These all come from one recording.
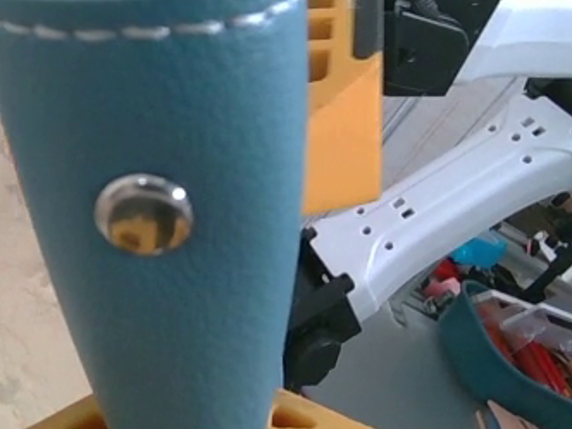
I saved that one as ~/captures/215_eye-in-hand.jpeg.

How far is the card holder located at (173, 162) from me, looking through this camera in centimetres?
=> ~4.3 cm
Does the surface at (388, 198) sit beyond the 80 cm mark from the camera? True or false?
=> false
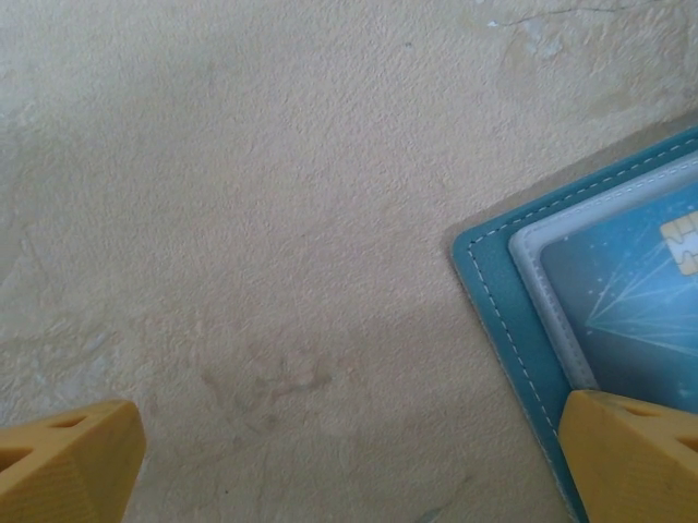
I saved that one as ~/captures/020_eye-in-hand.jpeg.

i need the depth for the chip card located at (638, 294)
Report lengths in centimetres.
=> ~9.0 cm
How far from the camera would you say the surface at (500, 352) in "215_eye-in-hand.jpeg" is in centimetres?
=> ~77.4 cm
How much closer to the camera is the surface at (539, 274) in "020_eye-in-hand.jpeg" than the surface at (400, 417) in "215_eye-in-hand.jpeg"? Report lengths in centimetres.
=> 58.8 cm
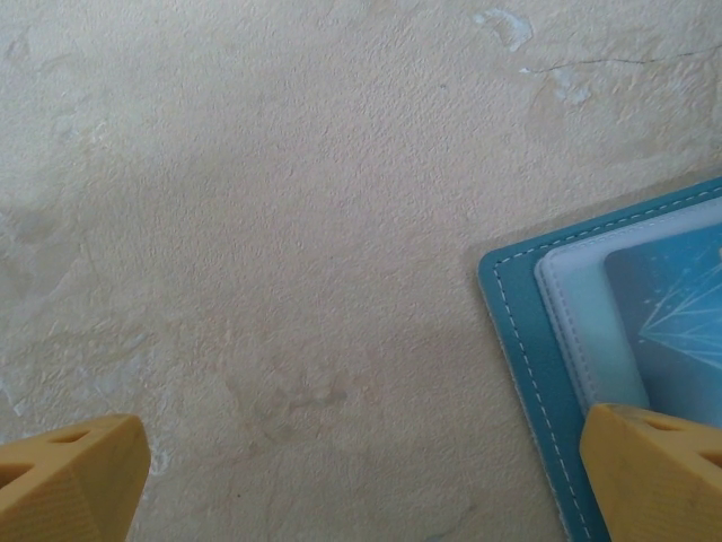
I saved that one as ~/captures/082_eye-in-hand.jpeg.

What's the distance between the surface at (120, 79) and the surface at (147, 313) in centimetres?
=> ~7.0 cm
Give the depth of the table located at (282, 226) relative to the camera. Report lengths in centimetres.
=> ~11.6 cm
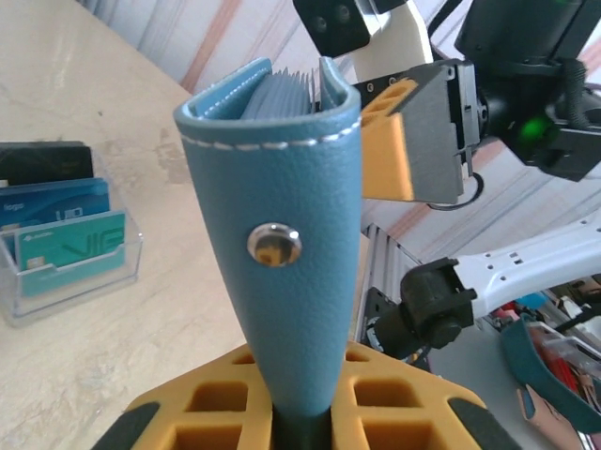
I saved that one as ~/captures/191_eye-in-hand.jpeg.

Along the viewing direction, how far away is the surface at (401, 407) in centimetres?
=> ~6.9 cm
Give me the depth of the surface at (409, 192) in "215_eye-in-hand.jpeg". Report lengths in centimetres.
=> ~48.7 cm
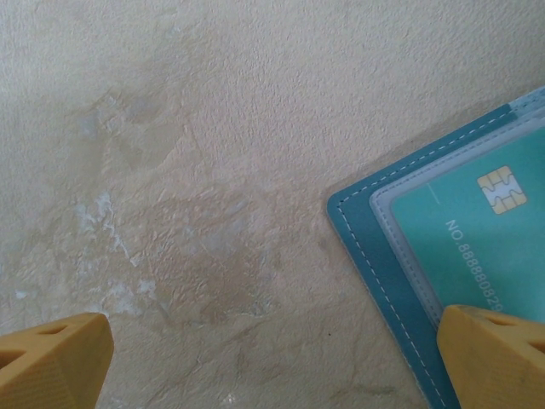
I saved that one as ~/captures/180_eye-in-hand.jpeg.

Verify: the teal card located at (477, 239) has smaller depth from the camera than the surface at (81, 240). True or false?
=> true
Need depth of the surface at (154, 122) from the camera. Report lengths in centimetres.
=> ~11.3 cm
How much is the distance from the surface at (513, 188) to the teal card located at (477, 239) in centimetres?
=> ~1.7 cm
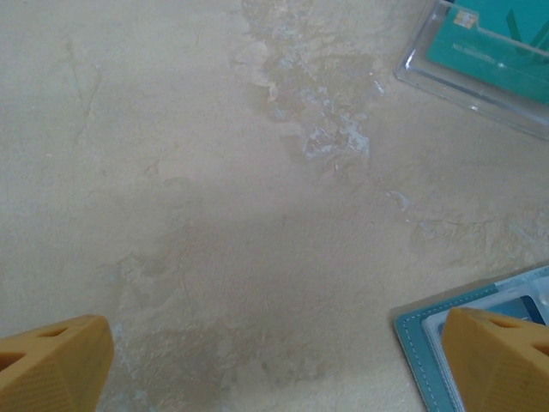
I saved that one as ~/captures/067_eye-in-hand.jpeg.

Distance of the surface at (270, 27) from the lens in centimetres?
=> ~23.4 cm
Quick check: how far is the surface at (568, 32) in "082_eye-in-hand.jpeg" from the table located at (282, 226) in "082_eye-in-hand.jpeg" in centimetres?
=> ~8.9 cm
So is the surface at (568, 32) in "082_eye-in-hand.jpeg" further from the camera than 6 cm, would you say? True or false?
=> true
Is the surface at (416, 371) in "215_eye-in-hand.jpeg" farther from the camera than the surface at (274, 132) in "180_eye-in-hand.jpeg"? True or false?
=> true
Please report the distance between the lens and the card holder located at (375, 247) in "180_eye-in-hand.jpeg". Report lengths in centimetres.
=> ~9.8 cm
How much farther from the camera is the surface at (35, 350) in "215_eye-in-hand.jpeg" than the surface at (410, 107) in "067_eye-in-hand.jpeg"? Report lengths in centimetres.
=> 24.6 cm
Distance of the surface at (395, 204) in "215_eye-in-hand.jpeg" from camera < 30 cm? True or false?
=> false
